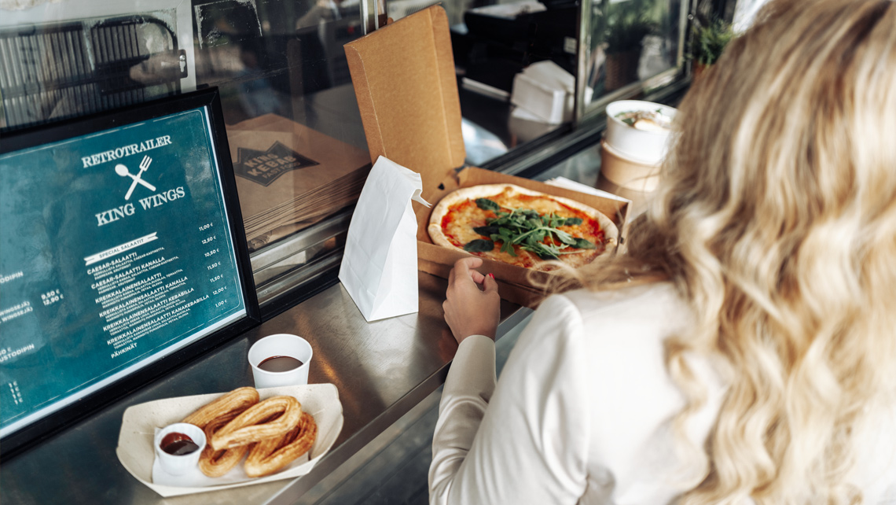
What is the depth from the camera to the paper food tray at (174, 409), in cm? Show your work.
Edges: (116, 454), (343, 424)
Real span across the view ≈ 32.3 cm
Span in the image = sqrt((343 - 116)^2 + (454 - 424)^2) = 229 px
Focal length ≈ 570 px
Distance = focal length * real span / span in the image = 570 * 32.3 / 229 = 80.4 cm
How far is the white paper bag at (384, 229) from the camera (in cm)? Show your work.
Edges: (386, 157), (367, 321)
Real span across the view ≈ 31.7 cm
Span in the image = sqrt((386 - 367)^2 + (321 - 157)^2) = 165 px
Distance = focal length * real span / span in the image = 570 * 31.7 / 165 = 109.5 cm
